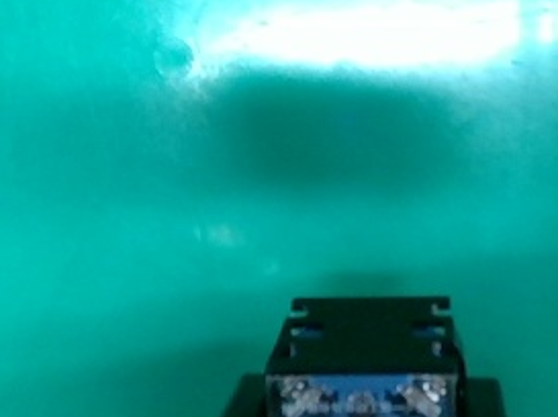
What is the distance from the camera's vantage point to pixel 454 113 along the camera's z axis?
0.190 metres

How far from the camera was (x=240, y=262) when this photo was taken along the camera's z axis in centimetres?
20.2

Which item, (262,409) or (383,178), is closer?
(262,409)

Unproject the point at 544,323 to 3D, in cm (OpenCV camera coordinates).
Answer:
(6.7, 3.0, 19.5)

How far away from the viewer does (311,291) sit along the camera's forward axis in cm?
20.1

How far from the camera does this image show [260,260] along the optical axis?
20.1cm

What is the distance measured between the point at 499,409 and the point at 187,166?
0.097 meters

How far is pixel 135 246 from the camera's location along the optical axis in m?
0.205

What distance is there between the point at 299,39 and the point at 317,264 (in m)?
0.056

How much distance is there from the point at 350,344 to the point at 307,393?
0.044ft

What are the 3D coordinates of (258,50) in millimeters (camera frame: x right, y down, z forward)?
(-5, -38, 193)

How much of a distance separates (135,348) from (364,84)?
8.6 centimetres

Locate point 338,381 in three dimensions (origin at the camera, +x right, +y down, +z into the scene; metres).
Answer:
(0.010, 0.029, 0.139)

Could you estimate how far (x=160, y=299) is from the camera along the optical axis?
20.6 cm

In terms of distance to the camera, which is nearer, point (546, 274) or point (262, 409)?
point (262, 409)

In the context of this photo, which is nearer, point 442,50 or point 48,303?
point 442,50

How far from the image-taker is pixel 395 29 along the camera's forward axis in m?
0.188

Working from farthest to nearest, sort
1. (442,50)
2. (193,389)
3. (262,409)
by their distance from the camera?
1. (193,389)
2. (442,50)
3. (262,409)

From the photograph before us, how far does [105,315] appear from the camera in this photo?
20.8 cm

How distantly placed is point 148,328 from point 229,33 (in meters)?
0.075

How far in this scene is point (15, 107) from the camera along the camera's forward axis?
20.2 centimetres

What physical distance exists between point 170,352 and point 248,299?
0.077 feet

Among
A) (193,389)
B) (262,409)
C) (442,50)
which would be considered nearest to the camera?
(262,409)
